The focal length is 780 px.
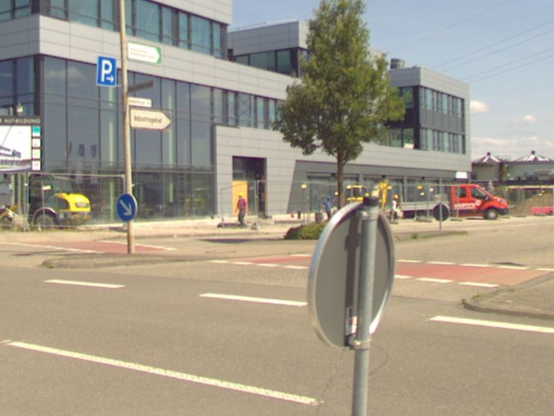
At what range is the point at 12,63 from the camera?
38.1 m

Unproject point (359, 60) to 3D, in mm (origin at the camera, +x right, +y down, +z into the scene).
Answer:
(2215, -3955, 21846)

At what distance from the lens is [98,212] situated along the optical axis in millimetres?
41047

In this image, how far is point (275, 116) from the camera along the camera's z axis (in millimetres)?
23210

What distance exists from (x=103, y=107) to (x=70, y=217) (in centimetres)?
1270

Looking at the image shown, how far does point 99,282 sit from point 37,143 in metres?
16.8

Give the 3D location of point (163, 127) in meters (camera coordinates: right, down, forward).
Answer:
(-2.54, -1.75, 17.10)

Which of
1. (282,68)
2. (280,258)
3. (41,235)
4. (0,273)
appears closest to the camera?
(0,273)

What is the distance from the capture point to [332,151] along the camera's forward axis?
22882 mm

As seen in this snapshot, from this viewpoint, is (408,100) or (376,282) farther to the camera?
(408,100)

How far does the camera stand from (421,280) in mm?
11962

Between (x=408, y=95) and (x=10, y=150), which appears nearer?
(x=408, y=95)

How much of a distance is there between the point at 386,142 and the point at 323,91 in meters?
3.19

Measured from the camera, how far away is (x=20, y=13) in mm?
37820

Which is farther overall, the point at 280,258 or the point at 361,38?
the point at 361,38

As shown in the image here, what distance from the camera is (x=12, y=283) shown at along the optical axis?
38.7ft

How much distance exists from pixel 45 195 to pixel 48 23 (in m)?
15.0

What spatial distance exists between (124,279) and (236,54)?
53263mm

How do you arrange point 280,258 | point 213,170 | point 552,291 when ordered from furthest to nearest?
point 213,170, point 280,258, point 552,291

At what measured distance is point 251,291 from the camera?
10.6 metres

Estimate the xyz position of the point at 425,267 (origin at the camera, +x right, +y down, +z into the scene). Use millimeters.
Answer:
(2499, 975, 14030)

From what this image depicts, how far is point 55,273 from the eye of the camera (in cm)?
1354

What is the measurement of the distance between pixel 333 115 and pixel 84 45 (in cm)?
2117
